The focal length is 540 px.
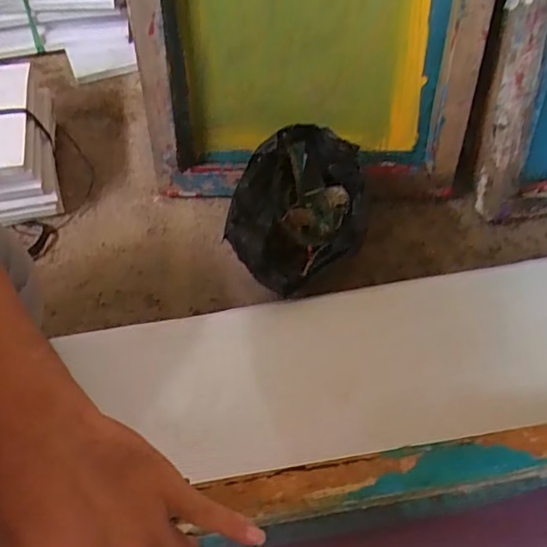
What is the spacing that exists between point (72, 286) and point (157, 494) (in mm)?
345

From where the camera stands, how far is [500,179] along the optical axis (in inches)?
23.77

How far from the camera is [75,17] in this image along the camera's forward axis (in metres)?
0.795

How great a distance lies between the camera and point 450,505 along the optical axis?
0.425 m

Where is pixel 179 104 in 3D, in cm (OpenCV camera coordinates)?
(-11.2, -19.9, 64.1)

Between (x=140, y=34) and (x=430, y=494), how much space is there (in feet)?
1.667

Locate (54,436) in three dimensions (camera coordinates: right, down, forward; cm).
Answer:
(-11.7, 8.8, 29.1)

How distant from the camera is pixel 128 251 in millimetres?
634

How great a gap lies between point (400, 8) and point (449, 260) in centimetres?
27.9

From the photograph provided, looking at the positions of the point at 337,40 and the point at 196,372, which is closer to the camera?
the point at 196,372

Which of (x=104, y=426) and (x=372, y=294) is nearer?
(x=104, y=426)

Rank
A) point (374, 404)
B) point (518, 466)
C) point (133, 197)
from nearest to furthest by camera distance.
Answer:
point (518, 466), point (374, 404), point (133, 197)

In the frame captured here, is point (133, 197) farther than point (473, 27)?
Yes

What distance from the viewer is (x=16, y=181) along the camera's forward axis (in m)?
0.590

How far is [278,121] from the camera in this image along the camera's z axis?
1.986 ft

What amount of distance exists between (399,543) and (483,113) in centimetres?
43.8

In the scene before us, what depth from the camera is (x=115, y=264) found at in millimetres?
626

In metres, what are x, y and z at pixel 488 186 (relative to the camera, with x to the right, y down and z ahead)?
(0.245, -0.099, 0.618)

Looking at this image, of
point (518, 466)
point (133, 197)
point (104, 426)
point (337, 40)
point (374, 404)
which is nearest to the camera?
point (104, 426)

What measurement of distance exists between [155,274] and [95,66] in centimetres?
40.1

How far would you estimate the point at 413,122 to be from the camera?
0.631 meters

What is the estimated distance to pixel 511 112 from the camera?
1.799 ft

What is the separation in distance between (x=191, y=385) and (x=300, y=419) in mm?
104
